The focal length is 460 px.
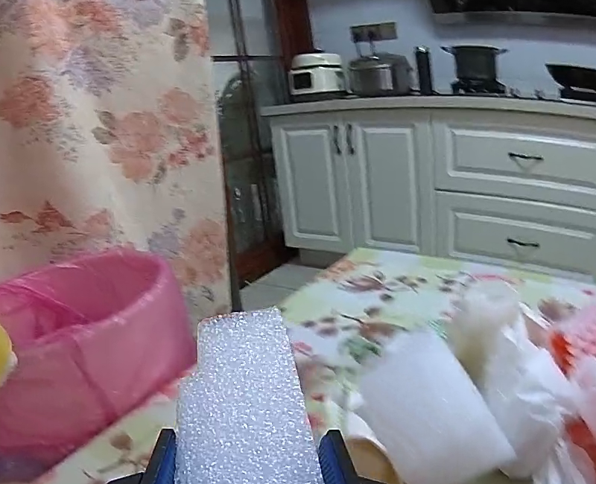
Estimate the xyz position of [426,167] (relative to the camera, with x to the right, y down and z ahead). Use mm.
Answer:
(508, -305, 1767)

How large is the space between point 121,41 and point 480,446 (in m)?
0.68

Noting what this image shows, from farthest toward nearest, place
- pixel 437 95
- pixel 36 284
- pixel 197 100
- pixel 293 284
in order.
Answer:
1. pixel 293 284
2. pixel 437 95
3. pixel 197 100
4. pixel 36 284

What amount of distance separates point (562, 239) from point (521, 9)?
1.06 m

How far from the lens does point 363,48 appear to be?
230.3 centimetres

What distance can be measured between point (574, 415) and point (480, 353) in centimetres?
7.1

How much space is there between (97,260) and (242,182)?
6.139 feet

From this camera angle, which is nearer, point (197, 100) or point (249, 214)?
point (197, 100)

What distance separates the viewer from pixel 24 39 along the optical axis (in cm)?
46.4

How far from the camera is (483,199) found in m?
1.67

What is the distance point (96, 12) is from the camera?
0.57 metres

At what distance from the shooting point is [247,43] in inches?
89.12

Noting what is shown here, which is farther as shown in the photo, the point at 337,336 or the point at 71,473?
the point at 337,336

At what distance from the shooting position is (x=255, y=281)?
220.8 cm

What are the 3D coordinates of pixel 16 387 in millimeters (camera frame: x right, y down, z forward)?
(-207, 100, 279)

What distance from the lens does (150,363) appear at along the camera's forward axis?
351mm

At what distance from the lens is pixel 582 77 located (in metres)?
1.48
